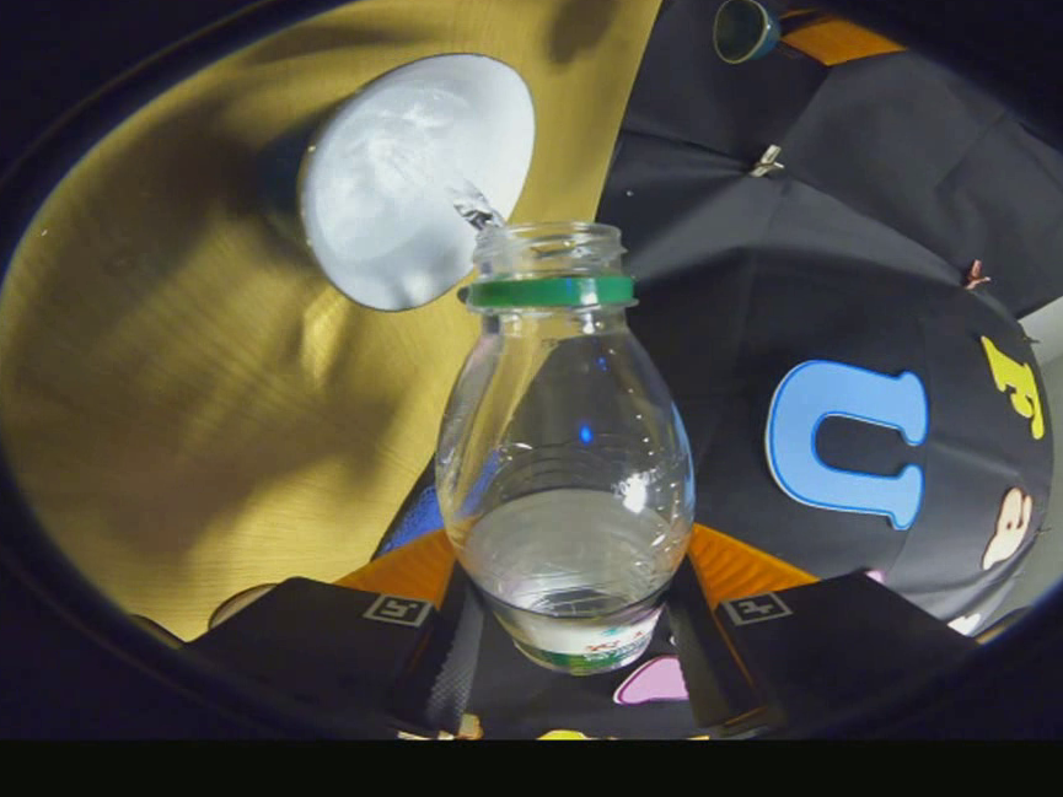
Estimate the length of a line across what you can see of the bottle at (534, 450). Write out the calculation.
Physical size ≈ 6.1 cm
Endpoints: (436, 455), (688, 443)
Size in pixels = √((688 - 436)² + (455 - 443)²) = 252 px
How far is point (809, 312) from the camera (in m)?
0.622
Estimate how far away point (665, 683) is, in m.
0.378
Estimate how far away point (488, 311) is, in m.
0.083
